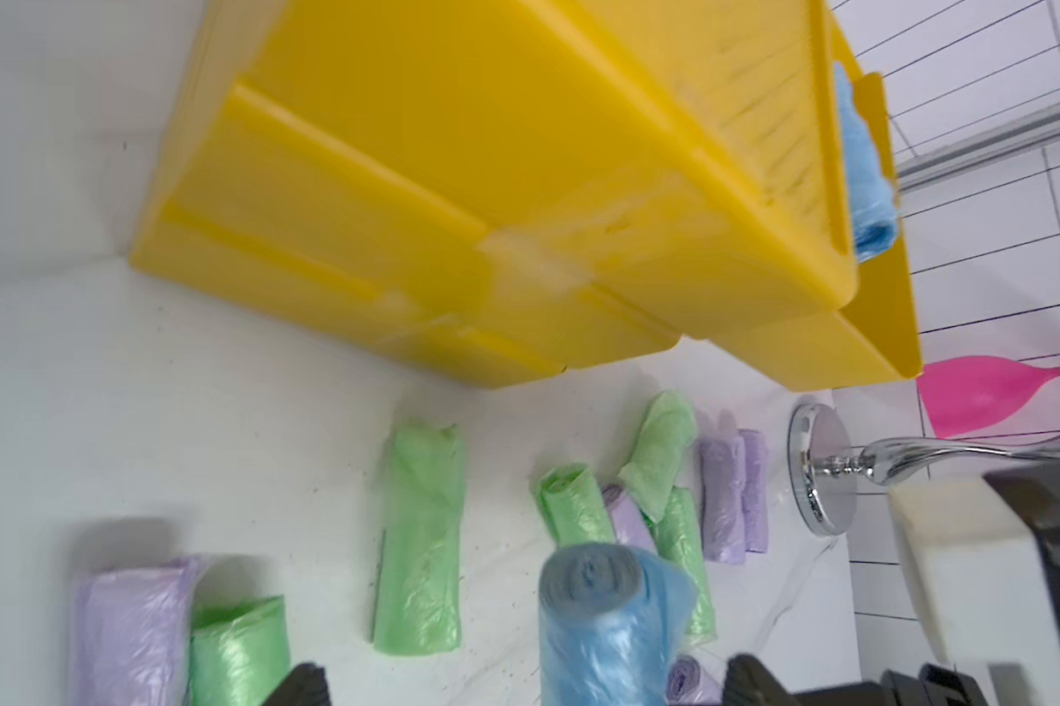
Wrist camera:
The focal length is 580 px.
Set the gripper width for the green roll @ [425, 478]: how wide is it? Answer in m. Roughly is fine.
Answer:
My estimate is 0.04m.
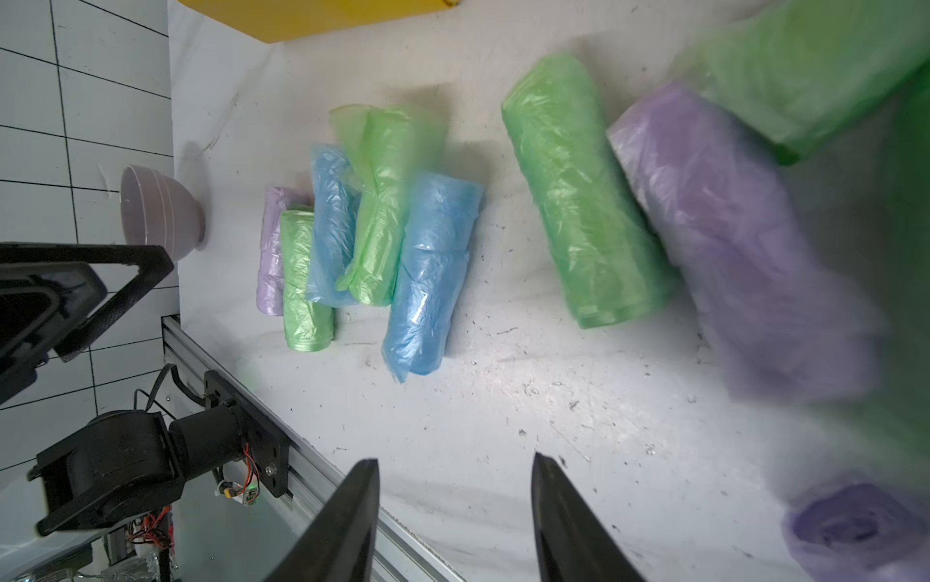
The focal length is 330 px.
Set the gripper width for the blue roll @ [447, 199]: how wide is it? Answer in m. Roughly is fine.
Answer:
My estimate is 0.04m.
